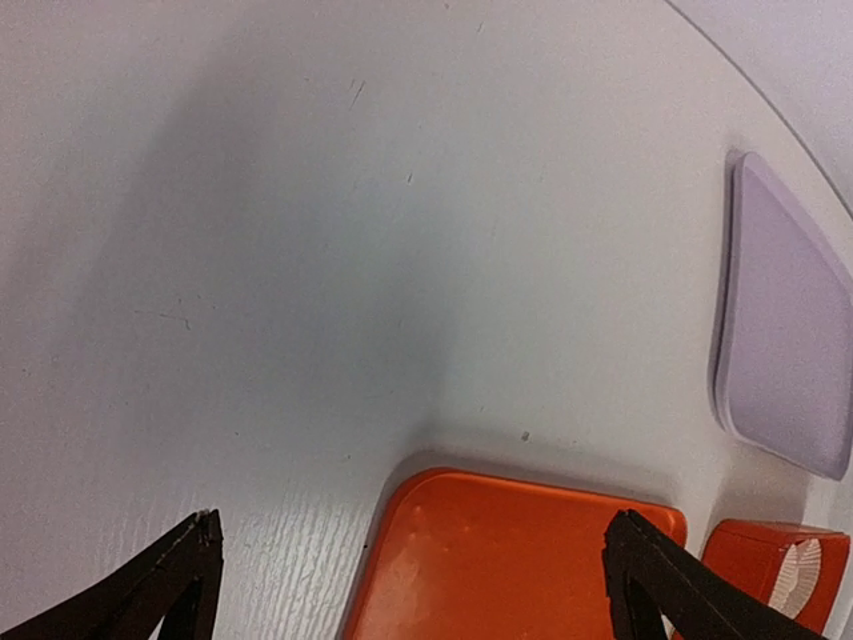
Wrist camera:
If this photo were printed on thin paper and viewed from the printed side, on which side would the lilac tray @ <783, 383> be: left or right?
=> right
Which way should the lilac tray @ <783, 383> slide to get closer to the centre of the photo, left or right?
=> left
